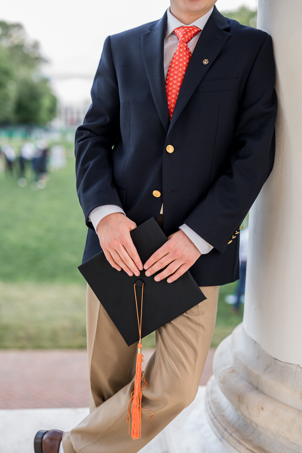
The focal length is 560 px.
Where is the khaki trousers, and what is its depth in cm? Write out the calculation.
Position in the image: (159, 377)
Edges: (72, 451), (218, 287)
Span in pixels = sqrt((218 - 72)^2 + (451 - 287)^2) = 220 px
Actual span ≈ 60.1 cm
Depth = focal length * actual span / span in pixels = 560 * 60.1 / 220 = 153.0 cm
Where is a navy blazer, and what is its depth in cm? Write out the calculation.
Position in the image: (195, 133)
Edges: (197, 282), (215, 8)
Span in pixels = sqrt((215 - 197)^2 + (282 - 8)^2) = 275 px
Actual span ≈ 71.0 cm
Depth = focal length * actual span / span in pixels = 560 * 71.0 / 275 = 144.6 cm
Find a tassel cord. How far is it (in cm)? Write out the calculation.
Position in the image: (137, 383)
Edges: (136, 438), (143, 283)
Span in pixels = sqrt((143 - 136)^2 + (438 - 283)^2) = 155 px
Actual span ≈ 40.7 cm
Depth = focal length * actual span / span in pixels = 560 * 40.7 / 155 = 147.0 cm
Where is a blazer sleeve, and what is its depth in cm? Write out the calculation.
Position in the image: (242, 157)
Edges: (214, 246), (271, 37)
Span in pixels = sqrt((271 - 214)^2 + (246 - 37)^2) = 217 px
Actual span ≈ 53.9 cm
Depth = focal length * actual span / span in pixels = 560 * 53.9 / 217 = 139.1 cm
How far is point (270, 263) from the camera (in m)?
1.529
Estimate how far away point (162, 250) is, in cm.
143.1
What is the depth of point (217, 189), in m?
1.420
